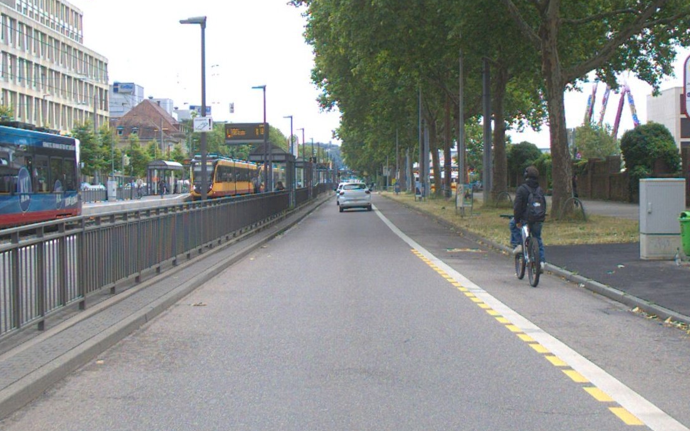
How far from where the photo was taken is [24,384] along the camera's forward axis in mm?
7322

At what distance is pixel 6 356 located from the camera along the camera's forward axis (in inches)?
333

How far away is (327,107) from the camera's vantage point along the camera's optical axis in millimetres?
59018

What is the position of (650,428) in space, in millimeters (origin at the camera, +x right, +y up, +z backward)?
(2008, -1335, -6697)

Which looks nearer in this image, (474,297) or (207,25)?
(474,297)

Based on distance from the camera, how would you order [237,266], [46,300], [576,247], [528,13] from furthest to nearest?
[528,13] > [576,247] > [237,266] > [46,300]

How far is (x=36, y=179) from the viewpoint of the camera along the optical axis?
1356 inches

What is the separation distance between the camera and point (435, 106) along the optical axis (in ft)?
247

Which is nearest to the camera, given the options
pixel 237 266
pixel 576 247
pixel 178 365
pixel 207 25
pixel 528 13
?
pixel 178 365

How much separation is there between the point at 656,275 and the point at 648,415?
9748 millimetres

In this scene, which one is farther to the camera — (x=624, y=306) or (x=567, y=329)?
(x=624, y=306)

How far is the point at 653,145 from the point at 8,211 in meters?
32.6

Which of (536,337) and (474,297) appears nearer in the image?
(536,337)

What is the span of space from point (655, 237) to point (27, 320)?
42.8ft

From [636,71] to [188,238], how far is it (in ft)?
111

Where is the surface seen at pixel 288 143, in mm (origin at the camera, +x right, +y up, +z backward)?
(-3156, 3822, -56306)

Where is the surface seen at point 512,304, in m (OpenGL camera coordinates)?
(2.27, -1.15, -13.77)

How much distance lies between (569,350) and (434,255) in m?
13.2

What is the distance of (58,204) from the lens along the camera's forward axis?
3696 centimetres

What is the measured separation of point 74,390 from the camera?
7.60 metres

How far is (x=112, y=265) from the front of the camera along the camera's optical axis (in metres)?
12.1

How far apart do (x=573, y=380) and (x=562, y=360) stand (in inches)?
36.1

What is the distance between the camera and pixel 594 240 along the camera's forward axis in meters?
24.4
